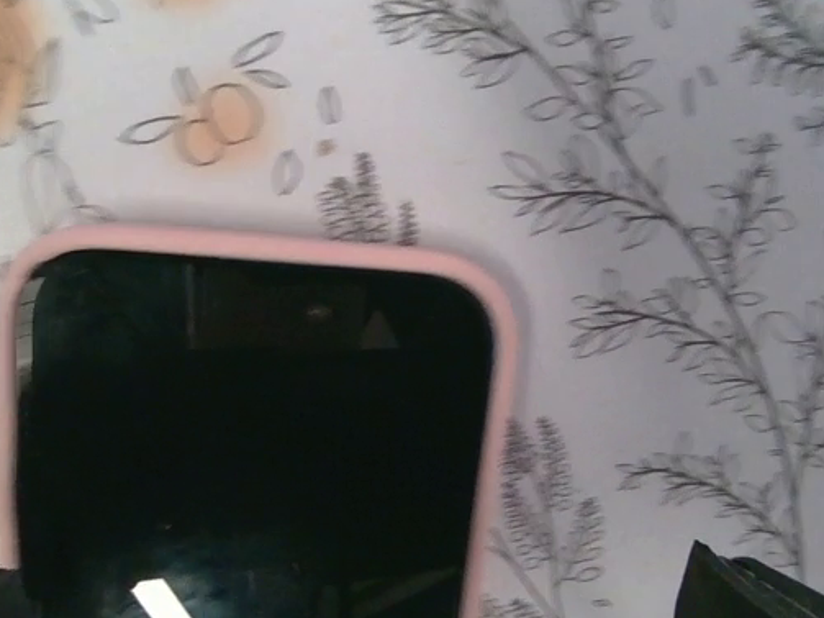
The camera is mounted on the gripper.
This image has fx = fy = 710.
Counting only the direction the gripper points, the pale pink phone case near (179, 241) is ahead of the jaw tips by 3 centimeters.
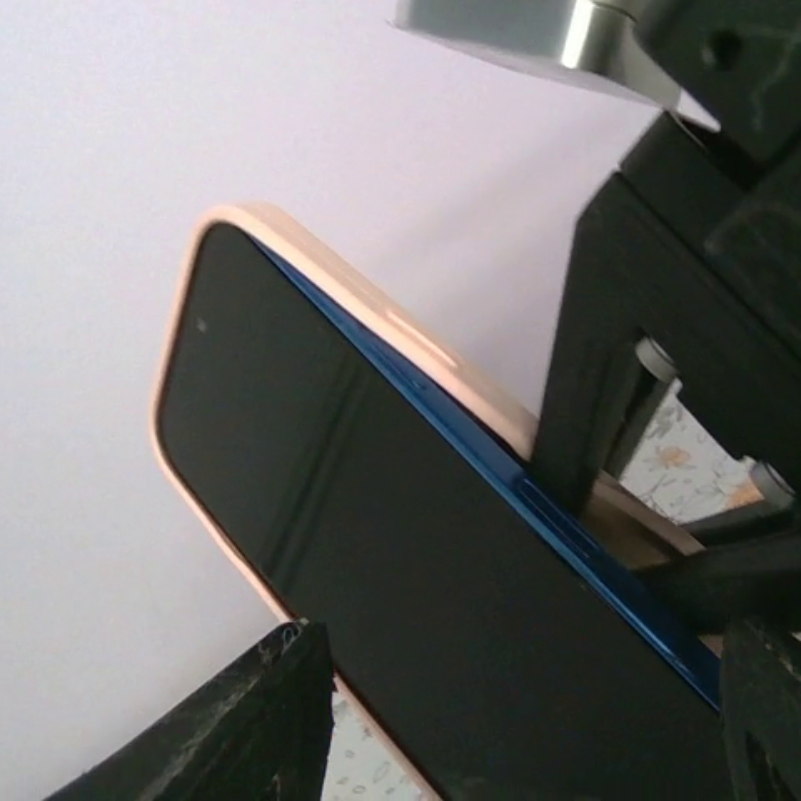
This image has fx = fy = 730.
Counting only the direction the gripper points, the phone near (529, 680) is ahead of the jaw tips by 2 centimeters.
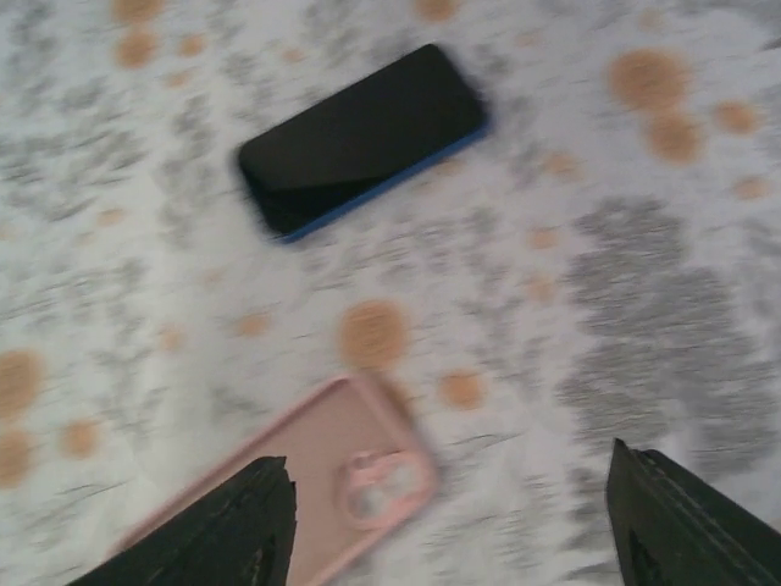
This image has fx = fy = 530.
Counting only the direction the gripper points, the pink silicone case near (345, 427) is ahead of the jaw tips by 14 centimeters.
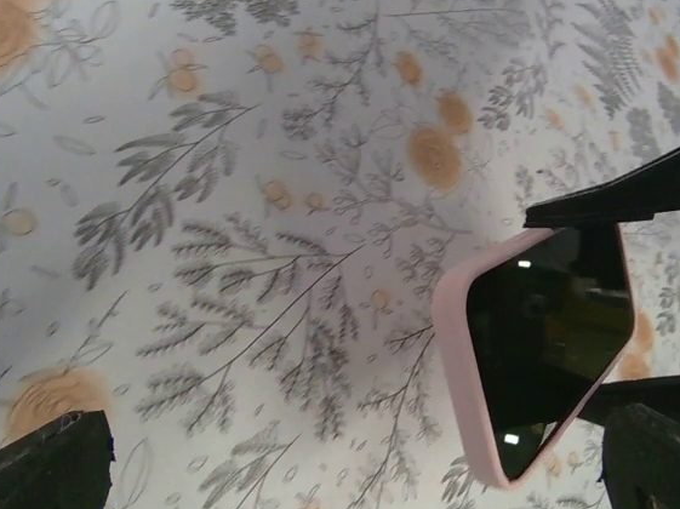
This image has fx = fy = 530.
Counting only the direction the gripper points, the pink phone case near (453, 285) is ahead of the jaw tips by 7 centimeters.
